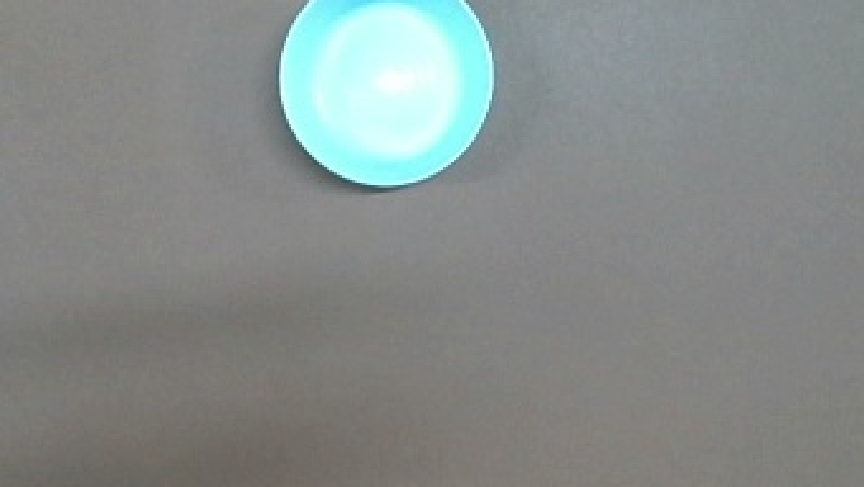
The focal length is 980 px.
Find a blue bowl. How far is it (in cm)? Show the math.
Position in the image: (383, 59)
Endpoints: (310, 1), (462, 153)
Size in pixels = √((462 - 310)² + (153 - 1)²) = 215 px
Real size ≈ 12.5 cm
Distance from the camera = focal length × real size / size in pixels = 980 × 12.5 / 215 = 57.0 cm
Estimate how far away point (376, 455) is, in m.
0.632
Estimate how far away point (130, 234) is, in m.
0.615
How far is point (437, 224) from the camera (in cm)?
60.5
